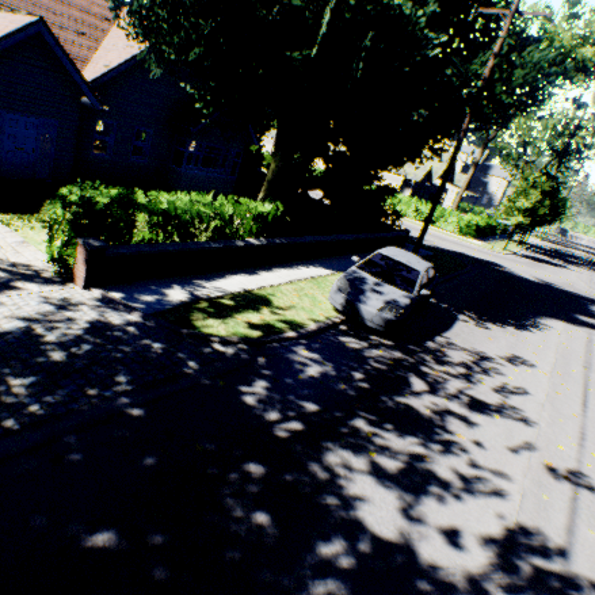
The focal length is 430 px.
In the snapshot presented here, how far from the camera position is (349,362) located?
30.0 feet

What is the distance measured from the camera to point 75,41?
16.6m

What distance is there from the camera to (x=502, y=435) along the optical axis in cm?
836

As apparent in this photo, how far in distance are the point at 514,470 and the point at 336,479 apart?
330 cm

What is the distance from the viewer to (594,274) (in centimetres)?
3994

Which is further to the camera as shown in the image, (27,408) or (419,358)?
(419,358)

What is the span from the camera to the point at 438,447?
24.0 feet

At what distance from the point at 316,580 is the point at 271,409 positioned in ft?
8.40

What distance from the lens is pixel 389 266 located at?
12.0 meters

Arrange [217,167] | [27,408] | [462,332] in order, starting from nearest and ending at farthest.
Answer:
[27,408], [462,332], [217,167]

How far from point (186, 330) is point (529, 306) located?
16.4 m

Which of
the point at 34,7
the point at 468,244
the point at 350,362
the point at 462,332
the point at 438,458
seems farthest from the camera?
the point at 468,244

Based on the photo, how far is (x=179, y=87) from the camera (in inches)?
774

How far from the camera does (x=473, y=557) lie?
17.8ft

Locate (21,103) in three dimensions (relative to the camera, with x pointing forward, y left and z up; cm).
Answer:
(1335, 939, 659)

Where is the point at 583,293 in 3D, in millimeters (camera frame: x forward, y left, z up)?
(27680, -16558, 370)

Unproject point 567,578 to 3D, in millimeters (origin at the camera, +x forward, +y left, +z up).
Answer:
(5684, -3082, -3232)

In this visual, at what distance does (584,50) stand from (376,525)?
37.6m

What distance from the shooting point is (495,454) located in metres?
7.69

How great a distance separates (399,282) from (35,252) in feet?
29.0

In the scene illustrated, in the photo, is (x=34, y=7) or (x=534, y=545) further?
(x=34, y=7)

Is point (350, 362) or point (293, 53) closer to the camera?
point (350, 362)

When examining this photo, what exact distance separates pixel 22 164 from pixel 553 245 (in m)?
62.3
